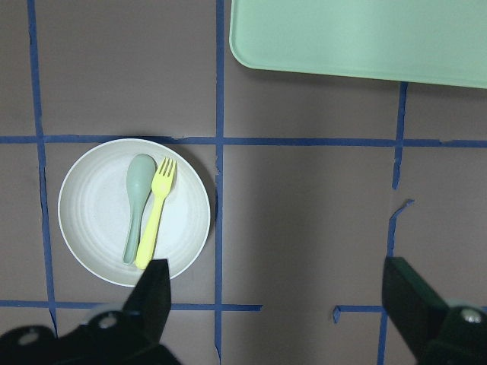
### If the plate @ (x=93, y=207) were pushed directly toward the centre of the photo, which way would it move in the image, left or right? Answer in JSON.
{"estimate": "right"}

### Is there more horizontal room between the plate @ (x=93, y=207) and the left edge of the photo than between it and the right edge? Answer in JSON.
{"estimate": "no"}

